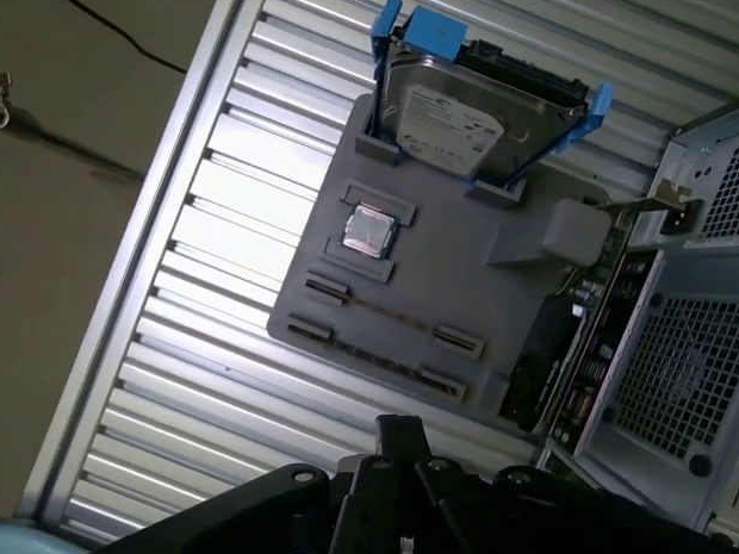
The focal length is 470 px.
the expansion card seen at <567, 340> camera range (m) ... 0.30
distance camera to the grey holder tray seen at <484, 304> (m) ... 0.37
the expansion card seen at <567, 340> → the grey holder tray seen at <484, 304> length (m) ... 0.08
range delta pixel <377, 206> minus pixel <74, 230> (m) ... -0.80
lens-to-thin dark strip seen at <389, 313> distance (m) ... 0.37
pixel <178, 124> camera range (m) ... 0.37
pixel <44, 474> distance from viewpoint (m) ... 0.37
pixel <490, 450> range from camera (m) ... 0.38
